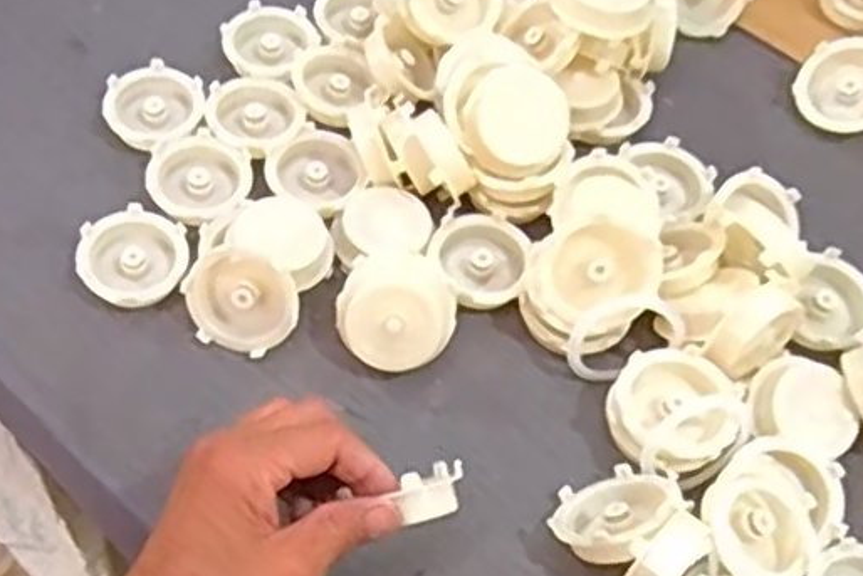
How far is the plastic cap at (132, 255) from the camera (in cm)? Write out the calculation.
Endpoints: (74, 255), (190, 255)
True size ≈ 6.3 cm
Size in the image = 190 - 74 = 116 px
Focal length ≈ 990 px
Depth = focal length · true size / size in the image = 990 · 6.3 / 116 = 53.8 cm
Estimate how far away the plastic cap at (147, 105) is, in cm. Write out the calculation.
Endpoints: (101, 105), (205, 105)
True size ≈ 6.1 cm
Size in the image = 205 - 101 = 104 px
Depth = focal length · true size / size in the image = 990 · 6.1 / 104 = 58.1 cm
